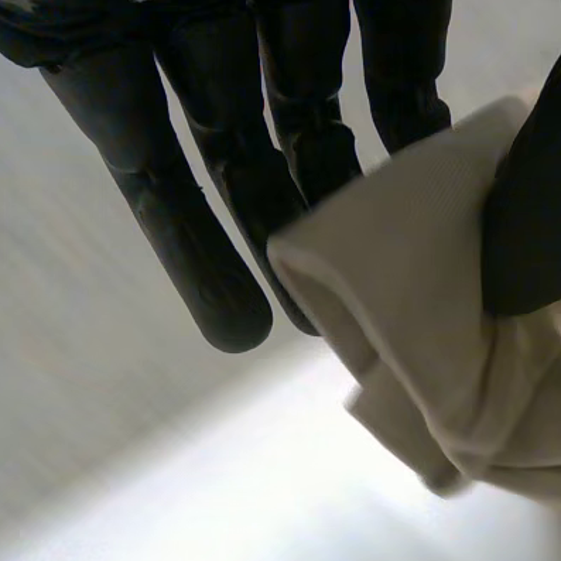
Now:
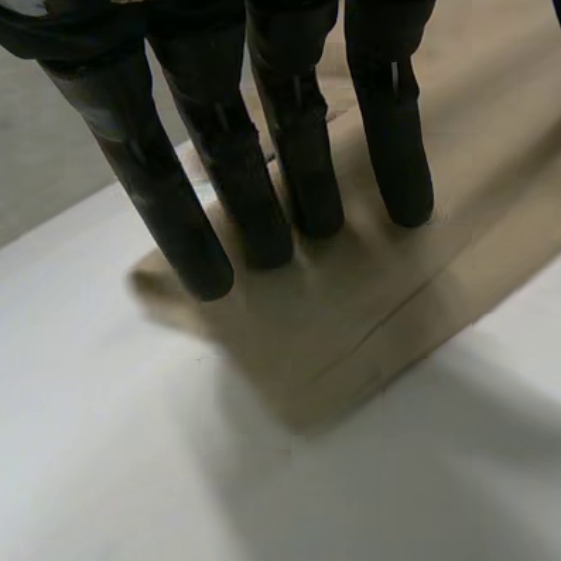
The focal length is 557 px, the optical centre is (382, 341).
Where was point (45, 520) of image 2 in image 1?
out of view
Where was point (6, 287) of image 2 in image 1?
[156, 527]
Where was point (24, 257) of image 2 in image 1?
[171, 484]
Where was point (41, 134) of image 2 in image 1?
[192, 351]
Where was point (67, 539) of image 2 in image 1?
out of view
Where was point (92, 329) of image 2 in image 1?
out of view
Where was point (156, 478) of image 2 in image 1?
out of view
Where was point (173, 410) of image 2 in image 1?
out of view
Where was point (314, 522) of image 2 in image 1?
out of view
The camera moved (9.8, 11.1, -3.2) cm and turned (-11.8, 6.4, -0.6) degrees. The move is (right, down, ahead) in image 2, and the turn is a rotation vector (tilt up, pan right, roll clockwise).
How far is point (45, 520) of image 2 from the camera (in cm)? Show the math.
In image 1: out of view, so can't triangulate
Depth by eye: about 28.7 cm
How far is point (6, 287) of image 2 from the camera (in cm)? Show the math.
In image 1: (156, 527)
Lens distortion: small
Without the rotation = (156, 527) rotated by (11.8, -6.4, 0.6) degrees = (91, 410)
Parallax in y = 410 - 287 = 123 px
Pixels from centre = 410 - 341 = 69 px
Depth = (focal length * move down - pixels from centre * move ahead) / parallax = (557 * 11.1 - 69 * (-3.2)) / 123 = (6182.7 - (-220.8)) / 123 = 6403.5 / 123 = 52.1 cm
